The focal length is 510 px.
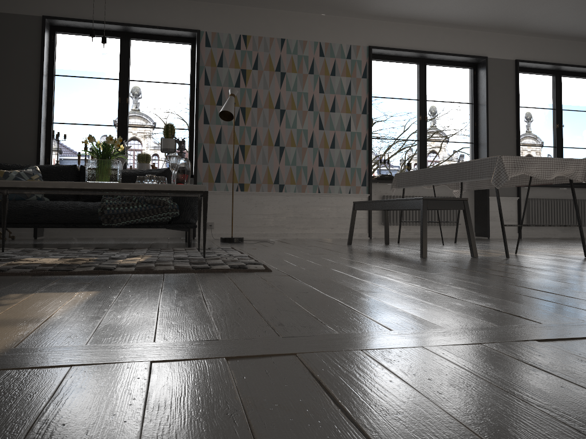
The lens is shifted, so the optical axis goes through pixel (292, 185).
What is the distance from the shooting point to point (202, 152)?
633 centimetres

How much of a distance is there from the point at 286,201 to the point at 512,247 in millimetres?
2723

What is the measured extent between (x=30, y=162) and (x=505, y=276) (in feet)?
17.4

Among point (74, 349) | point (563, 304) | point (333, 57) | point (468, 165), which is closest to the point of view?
point (74, 349)

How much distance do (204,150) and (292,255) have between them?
9.40ft

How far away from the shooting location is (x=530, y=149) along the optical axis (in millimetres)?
43435

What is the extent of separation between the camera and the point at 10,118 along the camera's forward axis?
19.2 feet

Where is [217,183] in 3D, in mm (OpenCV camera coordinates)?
(-944, -22, 6352)

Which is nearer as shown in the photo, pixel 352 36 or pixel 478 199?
pixel 352 36

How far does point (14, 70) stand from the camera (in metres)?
5.88

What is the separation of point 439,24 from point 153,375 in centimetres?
706

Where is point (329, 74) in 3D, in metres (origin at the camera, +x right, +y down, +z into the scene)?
(0.49, -1.49, 6.77)

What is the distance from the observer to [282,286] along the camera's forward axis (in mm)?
2228

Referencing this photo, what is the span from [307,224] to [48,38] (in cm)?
392

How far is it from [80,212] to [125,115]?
2270mm

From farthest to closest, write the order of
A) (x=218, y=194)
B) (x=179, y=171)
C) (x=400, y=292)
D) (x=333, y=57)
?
(x=333, y=57)
(x=218, y=194)
(x=179, y=171)
(x=400, y=292)

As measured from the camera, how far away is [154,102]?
36.4 metres

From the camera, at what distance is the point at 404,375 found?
1.00 metres

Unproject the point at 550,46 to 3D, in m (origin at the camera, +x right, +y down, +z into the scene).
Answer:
(3.87, -2.08, 7.61)

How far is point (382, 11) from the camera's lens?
262 inches

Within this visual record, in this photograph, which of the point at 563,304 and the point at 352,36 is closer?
the point at 563,304

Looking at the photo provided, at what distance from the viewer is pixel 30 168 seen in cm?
482

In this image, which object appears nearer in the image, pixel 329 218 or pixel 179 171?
pixel 179 171
